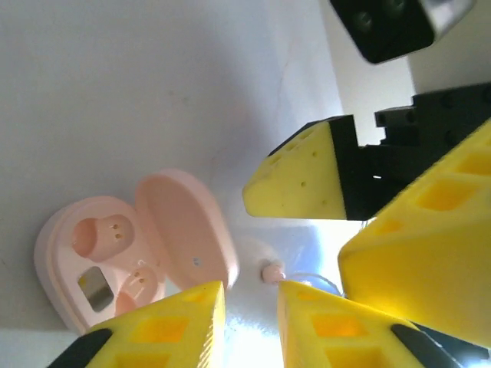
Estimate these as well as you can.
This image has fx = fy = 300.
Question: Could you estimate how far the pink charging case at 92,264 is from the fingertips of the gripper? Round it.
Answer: Approximately 6 cm.

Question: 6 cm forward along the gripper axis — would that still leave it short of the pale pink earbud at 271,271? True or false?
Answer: true

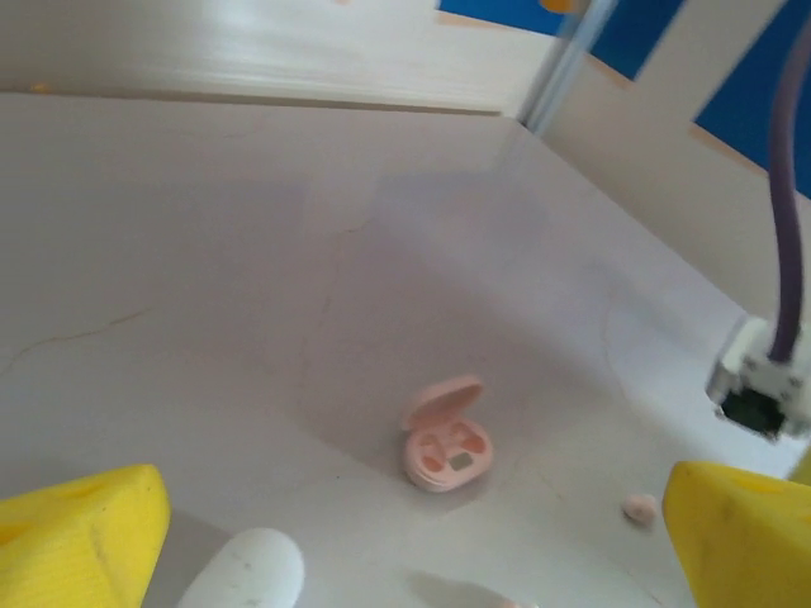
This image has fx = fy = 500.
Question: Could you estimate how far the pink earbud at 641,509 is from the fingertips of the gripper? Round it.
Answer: Approximately 31 cm.

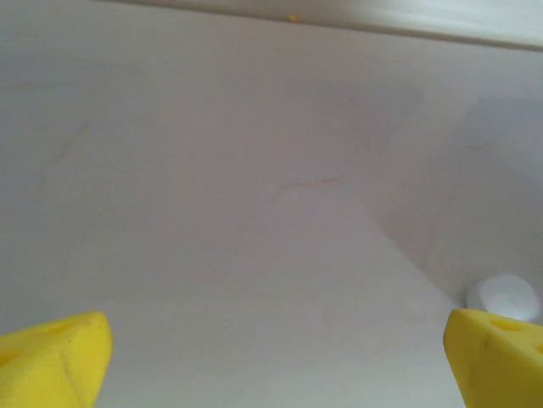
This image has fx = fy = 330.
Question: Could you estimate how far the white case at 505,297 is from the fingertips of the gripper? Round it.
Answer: Approximately 28 cm.

